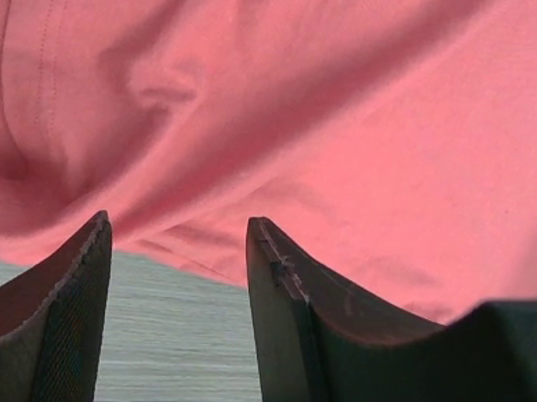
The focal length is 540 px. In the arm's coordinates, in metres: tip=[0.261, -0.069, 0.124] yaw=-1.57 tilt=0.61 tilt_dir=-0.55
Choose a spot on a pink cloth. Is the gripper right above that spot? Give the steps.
Pink cloth: at (354, 32)
Spot straight below the gripper: (108, 123)
Offset right in the image: about 0.131 m
Offset up in the image: about 0.030 m
Image right, in the arm's axes = (cos(yaw), sin(yaw)) = (cos(-1.57), sin(-1.57)) = (0.001, -1.000)
Image up, in the arm's axes = (-sin(yaw), cos(yaw)) = (1.000, 0.001)
Move = offset right * image right + offset up * image up = 0.131 * (0.001, -1.000) + 0.030 * (1.000, 0.001) = (0.030, -0.131) m
Goal = tip + move = (0.261, -0.069) + (0.030, -0.131) = (0.291, -0.200) m
Distance to move = sqrt(0.030^2 + (-0.131)^2) = 0.134 m
Lined up (within 0.02 m)? 0.134 >= 0.02, so no
